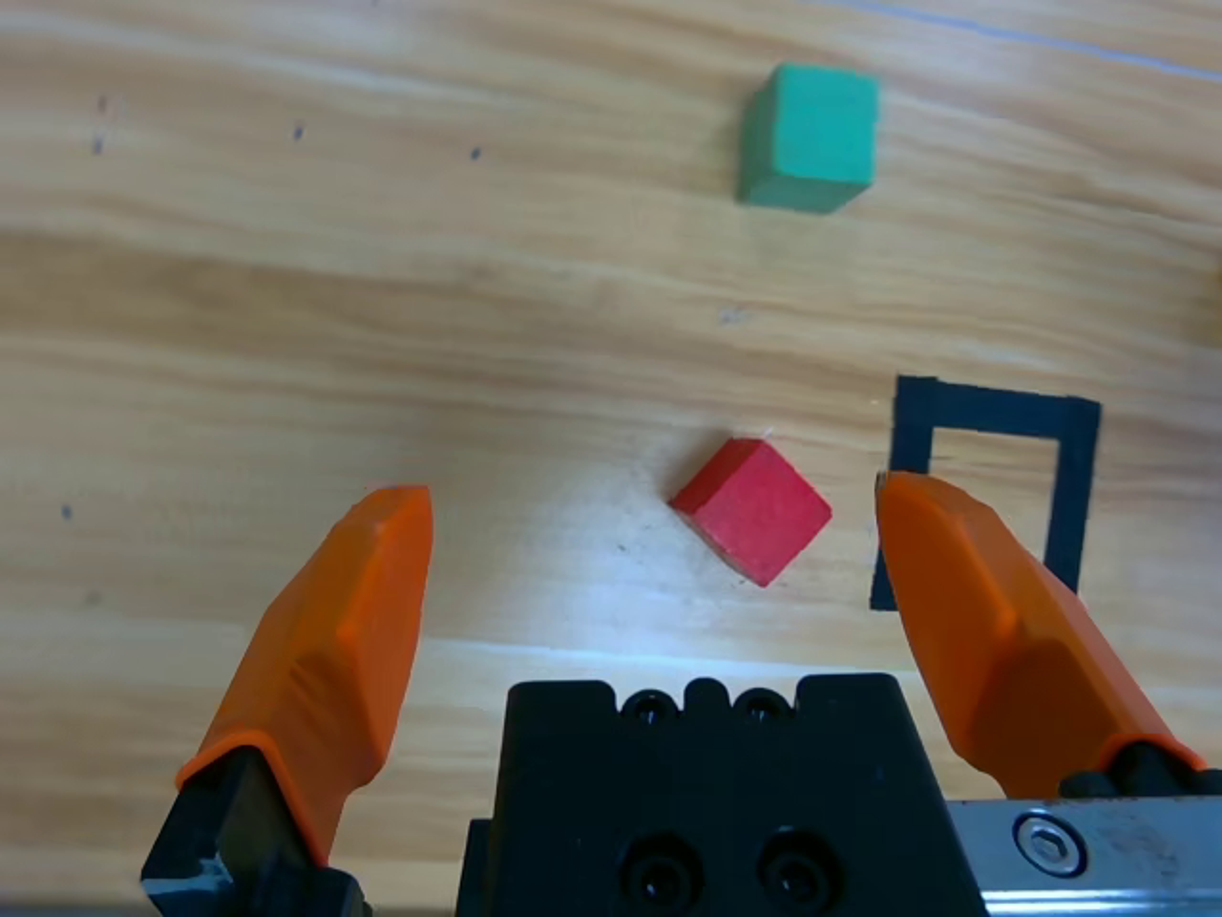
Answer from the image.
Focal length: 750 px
Side to side, the width of the green cube at pixel (812,134) is about 6 cm.
Judging by eye, the green cube at pixel (812,134) is 27 cm from the camera.
The depth of the red cube at pixel (749,509) is 28 cm.
The direct distance between the red cube at pixel (749,509) and the green cube at pixel (812,134) works out to 14 cm.
